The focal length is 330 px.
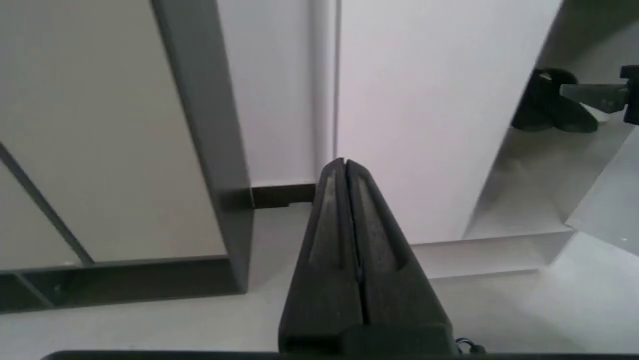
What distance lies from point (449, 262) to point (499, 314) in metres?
0.127

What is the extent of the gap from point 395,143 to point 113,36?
35.0 cm

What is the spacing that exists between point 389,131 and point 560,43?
450mm

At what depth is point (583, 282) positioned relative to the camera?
66.6 centimetres

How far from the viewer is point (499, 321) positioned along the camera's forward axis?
60.7 centimetres

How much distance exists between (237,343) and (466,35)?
0.578 meters

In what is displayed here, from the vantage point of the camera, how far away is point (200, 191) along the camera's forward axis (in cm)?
46.6

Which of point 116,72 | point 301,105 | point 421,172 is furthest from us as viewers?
point 301,105

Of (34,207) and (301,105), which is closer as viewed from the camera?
(34,207)

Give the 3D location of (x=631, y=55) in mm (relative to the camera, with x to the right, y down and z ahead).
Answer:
(471, -194, 487)

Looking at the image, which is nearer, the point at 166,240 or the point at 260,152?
the point at 166,240

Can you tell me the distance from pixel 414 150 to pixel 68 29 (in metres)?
0.422

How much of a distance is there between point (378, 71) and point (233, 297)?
0.494 metres

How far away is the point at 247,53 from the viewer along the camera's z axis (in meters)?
0.598

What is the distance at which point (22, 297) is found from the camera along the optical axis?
593 mm

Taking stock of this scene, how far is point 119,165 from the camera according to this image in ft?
1.392

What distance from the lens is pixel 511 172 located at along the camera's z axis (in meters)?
0.708

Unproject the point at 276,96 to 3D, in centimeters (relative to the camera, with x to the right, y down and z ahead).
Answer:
(-8.6, -17.7, 65.6)

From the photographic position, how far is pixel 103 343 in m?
0.567

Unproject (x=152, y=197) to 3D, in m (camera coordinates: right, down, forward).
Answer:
(-0.237, 0.019, 0.463)

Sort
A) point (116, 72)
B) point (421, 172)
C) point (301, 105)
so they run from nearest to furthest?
point (116, 72) < point (421, 172) < point (301, 105)

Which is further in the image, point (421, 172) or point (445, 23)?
point (421, 172)

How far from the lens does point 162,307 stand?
0.617m
